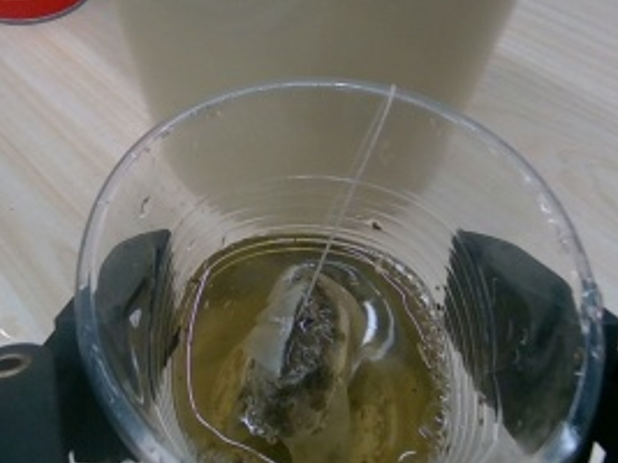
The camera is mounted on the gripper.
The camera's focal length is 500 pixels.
Q: Is pixel <616, 364> farther from the camera than pixel <285, 258>?
A: no
Q: how far between pixel <582, 5> and pixel <285, 258>
Answer in centimeters. Digits only.
A: 27.9
Q: Between pixel <616, 364> and pixel <554, 93>, what's the distance? Answer in centimeters. Digits only.
A: 22.5
